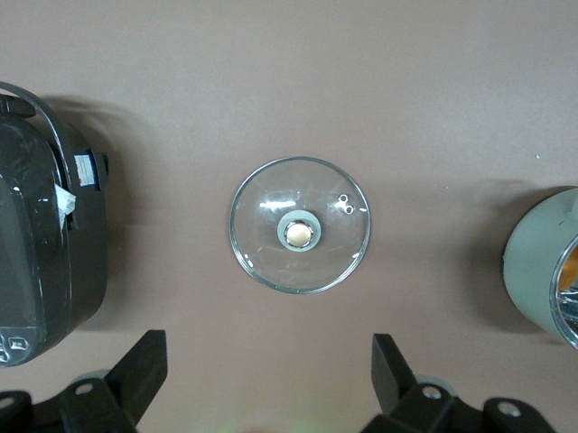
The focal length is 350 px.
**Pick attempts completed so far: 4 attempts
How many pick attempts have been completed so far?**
So far, 4 attempts have been completed.

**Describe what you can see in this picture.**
A round, see-through object with a knob lies on a plain beige surface. A dark appliance is partly in view on the left, and a pale green rounded object is partly in view on the right. Two black gripper fingers reach in from the bottom edge.

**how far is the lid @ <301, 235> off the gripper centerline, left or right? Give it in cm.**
right by 2.4 cm

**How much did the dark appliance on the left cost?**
Can't tell from the photo.

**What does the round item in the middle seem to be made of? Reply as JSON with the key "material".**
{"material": "glass"}

